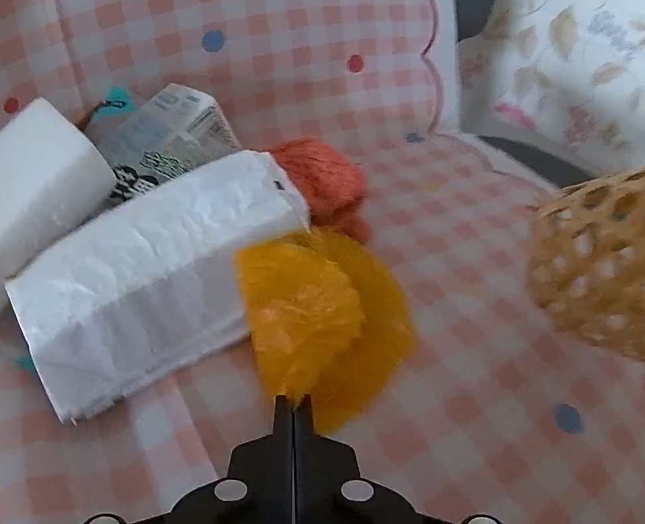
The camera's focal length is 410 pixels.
[request] What distance is the white block at (10, 216) from the camera at?
[reply] I'd estimate 12.6 cm.
[request] What distance is the point at (128, 155) from the camera at?
[reply] I'd estimate 17.5 cm.
[request] What distance is the point at (173, 311) from the camera at?
[reply] I'd estimate 14.0 cm.
[request] What distance is the white packet at (155, 282) from the camera at?
[reply] I'd estimate 14.0 cm.
[request] What distance is the pink checked cloth at (452, 269) from the camera at?
[reply] I'd estimate 20.9 cm.
[request] What distance is the crumpled yellow wrapper at (313, 315) from the camera at?
[reply] I'd estimate 11.7 cm.
[request] is the point at (111, 367) behind the point at (186, 18) depth-wise
[reply] no
[request] I'd like to know which is nearer the camera: the point at (475, 232) or the point at (167, 205).
[reply] That's the point at (167, 205).
